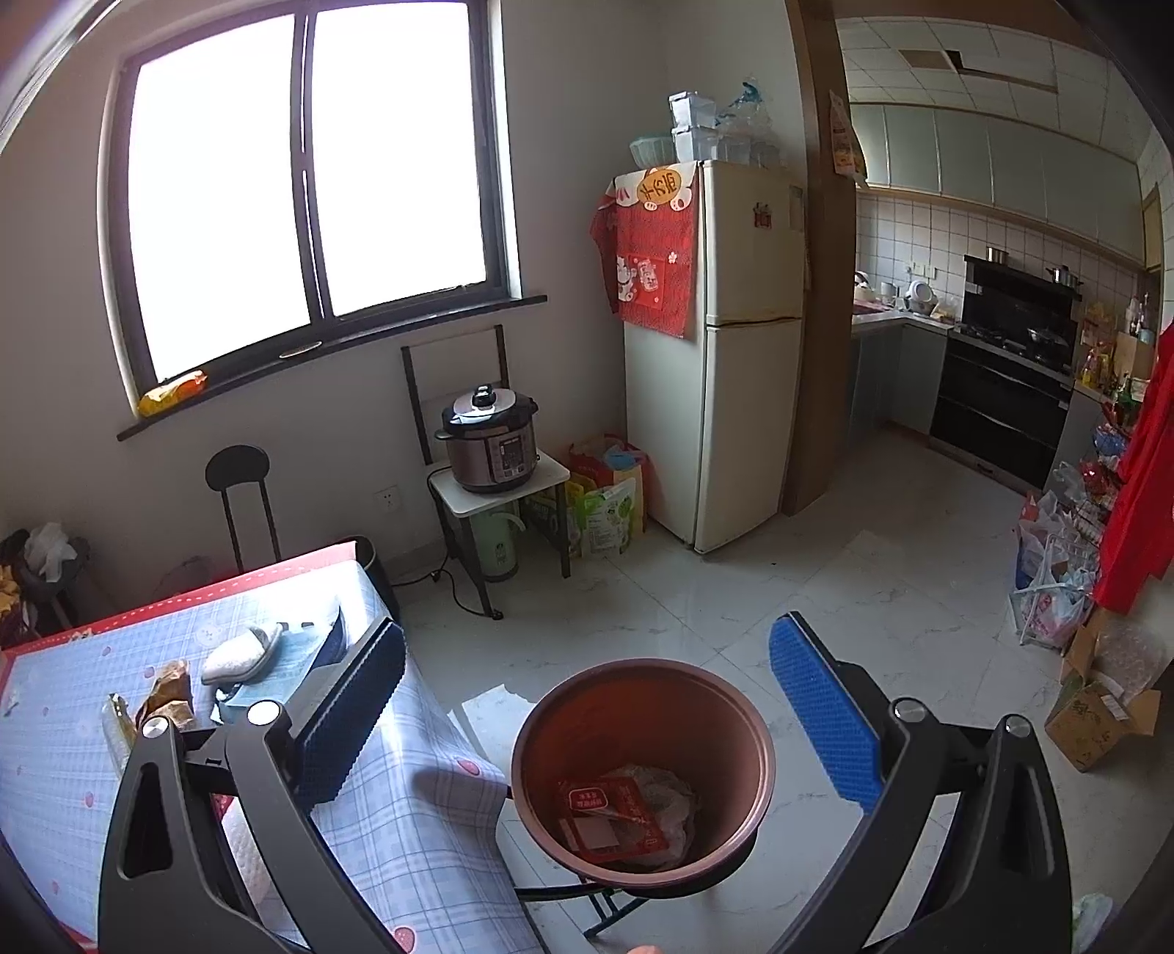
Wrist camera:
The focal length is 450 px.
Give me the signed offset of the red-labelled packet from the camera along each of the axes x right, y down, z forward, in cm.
2.6, 40.9, 44.2
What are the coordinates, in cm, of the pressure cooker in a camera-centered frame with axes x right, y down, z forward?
-26.9, -15.3, 122.2
